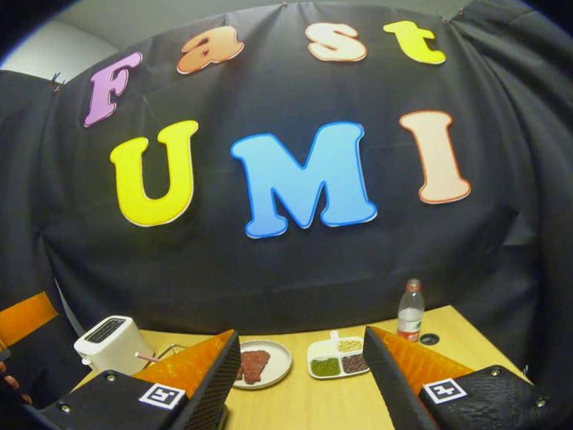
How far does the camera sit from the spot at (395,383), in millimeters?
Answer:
In camera coordinates, the spot at (395,383) has a depth of 67 millimeters.
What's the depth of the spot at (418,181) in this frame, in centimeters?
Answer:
The spot at (418,181) appears at a camera distance of 55.8 centimeters.
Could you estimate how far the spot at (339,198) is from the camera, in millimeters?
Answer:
The spot at (339,198) lies at roughly 577 millimeters from the camera.
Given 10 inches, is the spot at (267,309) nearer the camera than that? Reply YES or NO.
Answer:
NO
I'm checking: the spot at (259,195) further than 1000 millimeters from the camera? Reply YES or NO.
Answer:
NO
